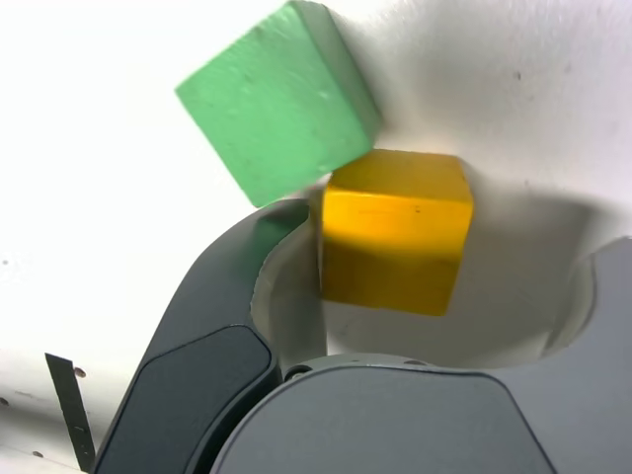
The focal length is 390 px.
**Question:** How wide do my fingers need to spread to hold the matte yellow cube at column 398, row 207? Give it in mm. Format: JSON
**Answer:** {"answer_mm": 38}

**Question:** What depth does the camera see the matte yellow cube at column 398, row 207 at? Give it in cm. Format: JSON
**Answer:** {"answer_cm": 10.1}

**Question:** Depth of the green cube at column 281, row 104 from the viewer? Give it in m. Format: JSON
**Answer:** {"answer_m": 0.097}

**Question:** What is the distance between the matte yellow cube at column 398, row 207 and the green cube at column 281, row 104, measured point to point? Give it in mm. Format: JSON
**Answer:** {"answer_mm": 40}

